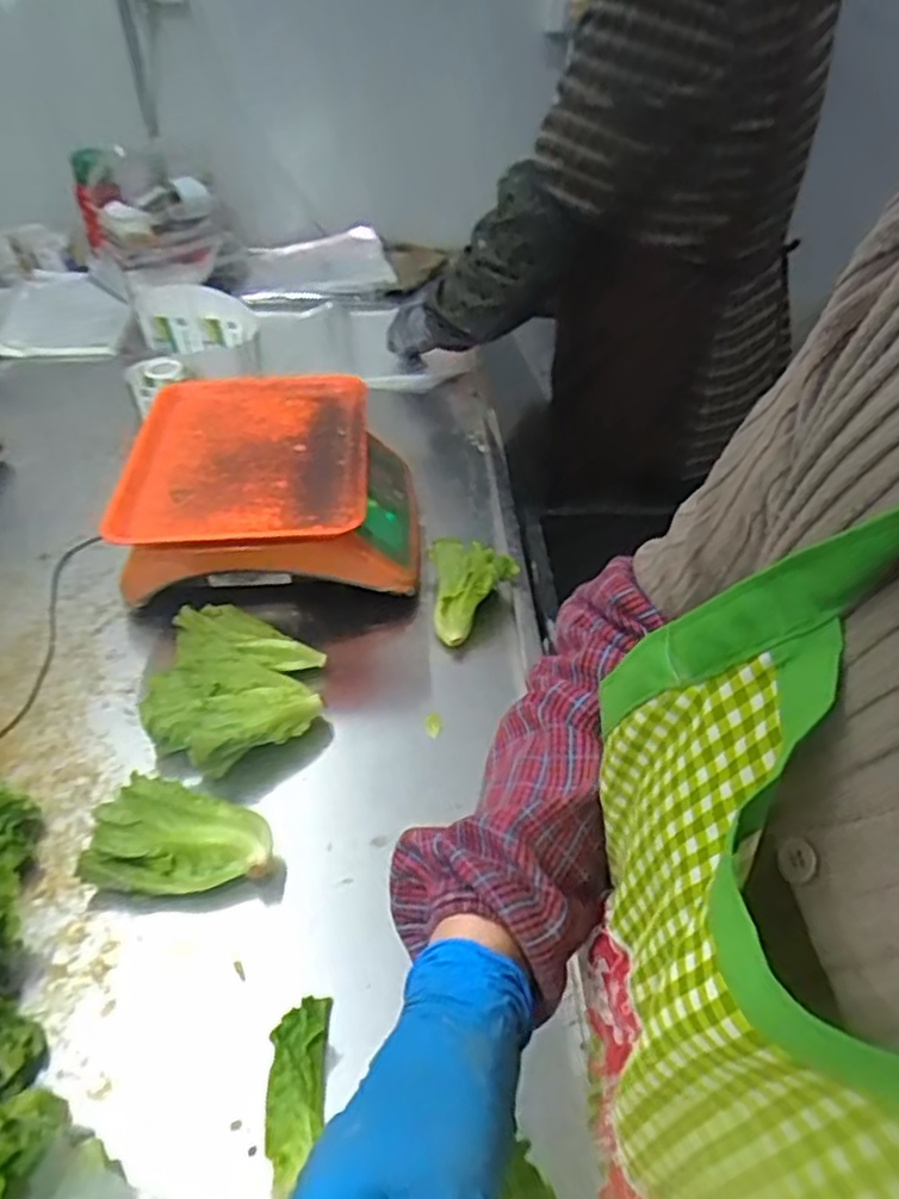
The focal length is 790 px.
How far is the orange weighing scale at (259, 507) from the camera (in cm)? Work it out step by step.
Edge pixels: (101, 519), (419, 521)
Actual span ≈ 34.8 cm
Span in the image = √((419 − 101)² + (521 − 519)²) = 318 px
Depth = focal length × actual span / span in the image = 790 × 34.8 / 318 = 86.5 cm
